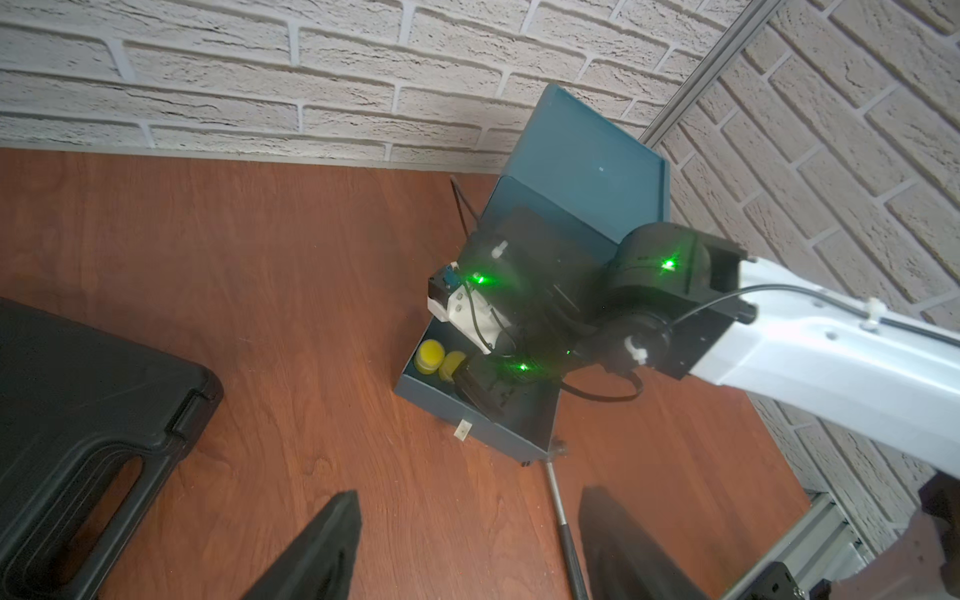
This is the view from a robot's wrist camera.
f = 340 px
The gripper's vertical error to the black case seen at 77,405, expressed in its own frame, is 0.088 meters down.
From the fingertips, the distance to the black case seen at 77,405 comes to 0.341 meters.
